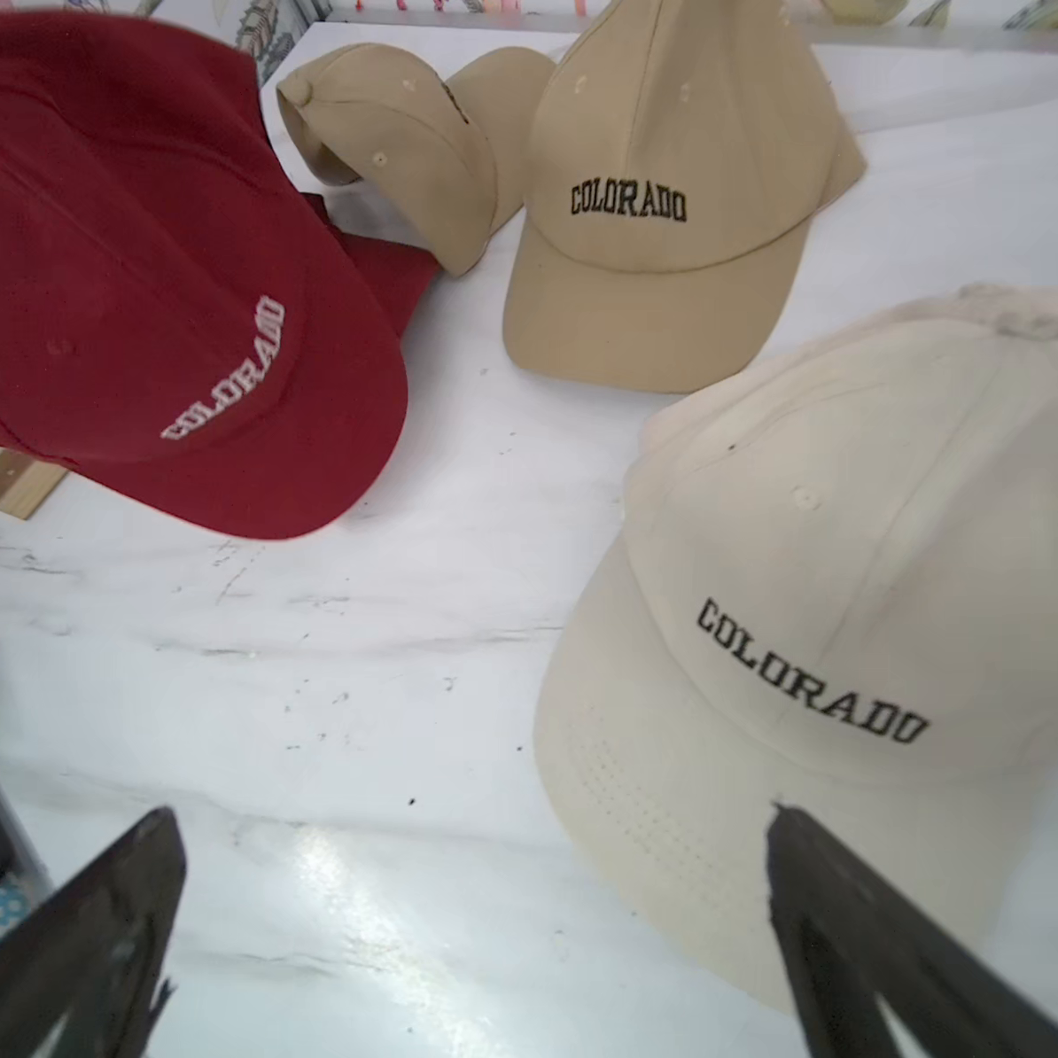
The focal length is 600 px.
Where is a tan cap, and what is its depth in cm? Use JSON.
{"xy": [689, 152], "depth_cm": 32.4}
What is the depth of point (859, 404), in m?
0.199
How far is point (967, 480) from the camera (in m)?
0.175
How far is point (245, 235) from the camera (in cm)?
22.4
